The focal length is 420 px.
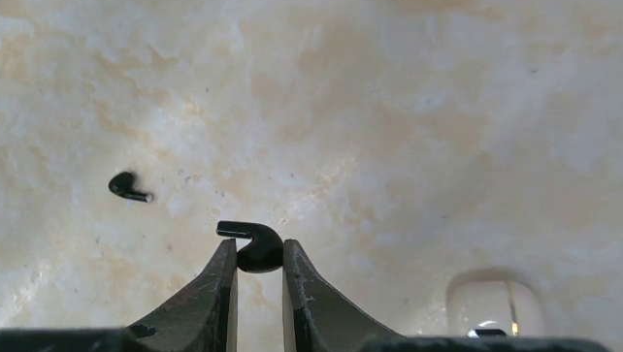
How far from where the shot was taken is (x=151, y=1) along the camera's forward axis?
0.944 ft

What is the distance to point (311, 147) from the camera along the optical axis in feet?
0.864

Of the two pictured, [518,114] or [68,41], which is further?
[68,41]

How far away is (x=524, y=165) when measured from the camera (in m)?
0.238

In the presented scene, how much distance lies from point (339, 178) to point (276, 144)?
4.6 centimetres

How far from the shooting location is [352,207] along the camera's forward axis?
10.15 inches

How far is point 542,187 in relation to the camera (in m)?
0.236

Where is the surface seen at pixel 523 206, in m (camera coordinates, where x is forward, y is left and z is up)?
(0.238, -0.115, -0.017)

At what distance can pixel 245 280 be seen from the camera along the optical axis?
0.273 m

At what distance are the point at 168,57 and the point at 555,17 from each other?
233 mm

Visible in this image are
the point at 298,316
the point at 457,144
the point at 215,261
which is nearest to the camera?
the point at 298,316

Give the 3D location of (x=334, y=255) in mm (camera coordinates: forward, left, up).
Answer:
(260, -14, -49)

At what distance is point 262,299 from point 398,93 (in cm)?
15.4

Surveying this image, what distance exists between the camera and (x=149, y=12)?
28.8 centimetres

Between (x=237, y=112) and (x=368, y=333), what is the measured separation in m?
0.221

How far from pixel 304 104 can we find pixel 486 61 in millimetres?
105

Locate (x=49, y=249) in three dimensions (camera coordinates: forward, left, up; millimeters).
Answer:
(309, 206, -58)

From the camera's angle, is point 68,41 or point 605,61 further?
point 68,41

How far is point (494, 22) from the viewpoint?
9.50 inches

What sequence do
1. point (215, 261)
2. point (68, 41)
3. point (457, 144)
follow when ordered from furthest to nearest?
point (68, 41), point (457, 144), point (215, 261)

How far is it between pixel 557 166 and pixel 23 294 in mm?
385

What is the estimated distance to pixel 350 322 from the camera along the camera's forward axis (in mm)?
77

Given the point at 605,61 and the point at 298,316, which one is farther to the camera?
the point at 605,61
